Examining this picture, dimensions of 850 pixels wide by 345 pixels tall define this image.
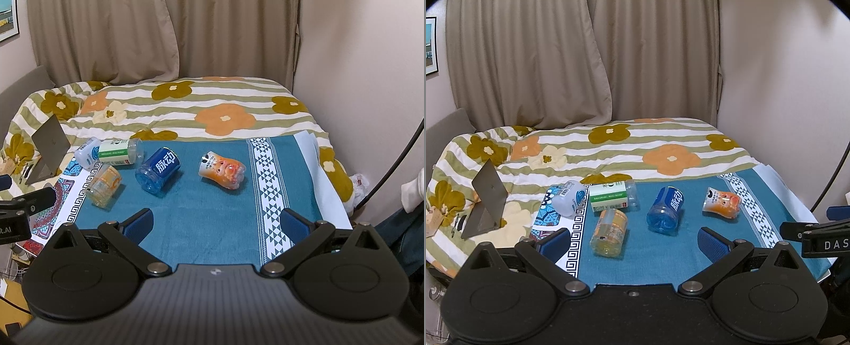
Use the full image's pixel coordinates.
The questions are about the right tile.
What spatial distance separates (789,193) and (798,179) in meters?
0.52

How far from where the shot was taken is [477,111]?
1251mm

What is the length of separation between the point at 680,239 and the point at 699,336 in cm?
38.3

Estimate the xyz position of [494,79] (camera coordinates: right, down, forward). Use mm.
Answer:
(-1173, -873, 1158)

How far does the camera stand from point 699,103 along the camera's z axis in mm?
1433

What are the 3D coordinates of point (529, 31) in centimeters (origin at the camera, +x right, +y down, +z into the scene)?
(-80.4, -116.2, 99.2)

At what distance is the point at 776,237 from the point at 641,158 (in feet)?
2.51

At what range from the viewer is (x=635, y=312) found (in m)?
0.05

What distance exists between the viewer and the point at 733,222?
1.390ft

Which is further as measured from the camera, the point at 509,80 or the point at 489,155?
the point at 509,80

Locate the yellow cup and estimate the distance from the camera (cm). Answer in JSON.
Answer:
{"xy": [609, 232], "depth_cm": 35.7}

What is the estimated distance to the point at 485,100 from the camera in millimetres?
1220

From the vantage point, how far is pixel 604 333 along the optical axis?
0.04 m

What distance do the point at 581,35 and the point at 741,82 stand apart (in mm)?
1104

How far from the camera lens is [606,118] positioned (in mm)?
1368

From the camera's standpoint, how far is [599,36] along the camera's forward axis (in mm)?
1076

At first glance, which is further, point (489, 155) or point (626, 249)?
point (489, 155)

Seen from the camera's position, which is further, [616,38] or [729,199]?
[616,38]
